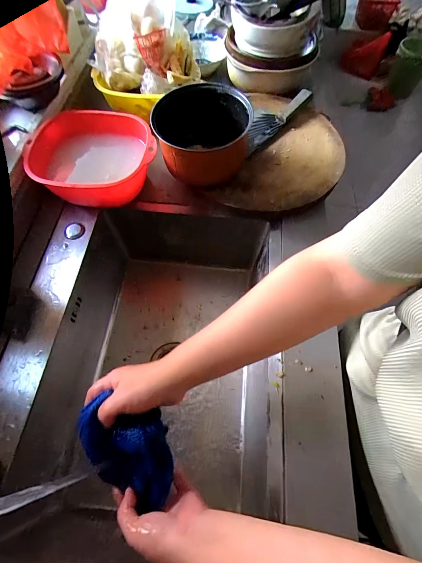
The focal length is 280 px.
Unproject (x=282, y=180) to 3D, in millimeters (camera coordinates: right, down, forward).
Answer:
(146, -207, 582)

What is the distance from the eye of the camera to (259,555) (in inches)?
9.78

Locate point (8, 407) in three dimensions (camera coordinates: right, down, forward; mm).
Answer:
(-302, 188, 425)

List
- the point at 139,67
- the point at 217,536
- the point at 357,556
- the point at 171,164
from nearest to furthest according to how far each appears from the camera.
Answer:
the point at 357,556 → the point at 217,536 → the point at 171,164 → the point at 139,67

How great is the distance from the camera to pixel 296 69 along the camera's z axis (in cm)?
66.1

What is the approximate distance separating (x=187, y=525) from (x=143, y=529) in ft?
0.162

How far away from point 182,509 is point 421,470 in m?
0.244

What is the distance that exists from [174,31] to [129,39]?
0.091 meters

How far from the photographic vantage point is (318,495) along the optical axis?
1.197ft

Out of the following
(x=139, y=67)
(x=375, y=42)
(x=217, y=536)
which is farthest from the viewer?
(x=375, y=42)

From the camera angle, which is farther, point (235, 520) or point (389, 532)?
point (389, 532)

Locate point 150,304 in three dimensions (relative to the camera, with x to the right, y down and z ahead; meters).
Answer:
(-0.147, 0.056, 0.697)

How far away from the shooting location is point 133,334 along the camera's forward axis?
0.670m

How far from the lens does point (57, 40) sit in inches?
22.04

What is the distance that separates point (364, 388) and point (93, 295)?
0.566m

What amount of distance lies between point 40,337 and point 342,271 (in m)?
0.473

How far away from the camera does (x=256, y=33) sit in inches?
23.68

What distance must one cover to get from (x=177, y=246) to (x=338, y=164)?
0.403m

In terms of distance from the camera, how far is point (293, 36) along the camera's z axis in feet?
2.063

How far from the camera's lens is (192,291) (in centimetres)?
71.4

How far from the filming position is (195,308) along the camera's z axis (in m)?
0.701

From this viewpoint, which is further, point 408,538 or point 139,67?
point 139,67

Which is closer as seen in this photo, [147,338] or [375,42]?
[147,338]
